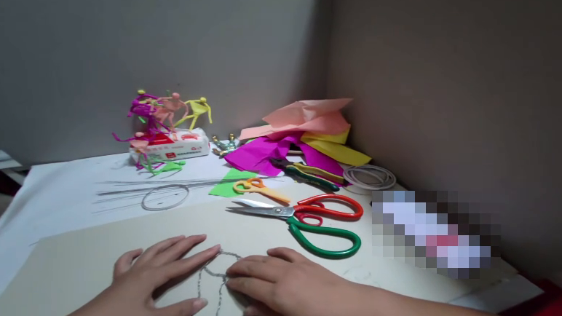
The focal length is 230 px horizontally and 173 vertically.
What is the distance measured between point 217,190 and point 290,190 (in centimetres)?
14.3

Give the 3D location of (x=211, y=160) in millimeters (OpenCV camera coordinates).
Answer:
(-166, 8, 552)

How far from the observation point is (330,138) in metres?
0.548

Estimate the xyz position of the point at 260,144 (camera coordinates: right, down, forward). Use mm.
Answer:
(-50, -45, 562)

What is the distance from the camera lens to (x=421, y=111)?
54.4 cm

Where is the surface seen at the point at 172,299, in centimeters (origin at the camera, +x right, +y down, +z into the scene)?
(-12.4, 21.6, 26.4)

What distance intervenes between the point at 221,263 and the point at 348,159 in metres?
0.359

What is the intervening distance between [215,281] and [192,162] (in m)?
0.351

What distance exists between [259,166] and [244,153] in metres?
0.056

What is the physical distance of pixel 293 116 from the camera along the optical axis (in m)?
0.543

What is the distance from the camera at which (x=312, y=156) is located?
525 millimetres

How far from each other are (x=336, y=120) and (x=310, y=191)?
0.243 meters

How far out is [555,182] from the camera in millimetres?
369

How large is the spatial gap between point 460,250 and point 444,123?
0.376m

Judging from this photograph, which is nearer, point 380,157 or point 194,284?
point 194,284

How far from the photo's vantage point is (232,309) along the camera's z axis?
25.2 centimetres

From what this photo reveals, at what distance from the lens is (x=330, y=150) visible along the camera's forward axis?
1.741ft

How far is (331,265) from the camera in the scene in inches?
11.47

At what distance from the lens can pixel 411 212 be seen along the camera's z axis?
346mm
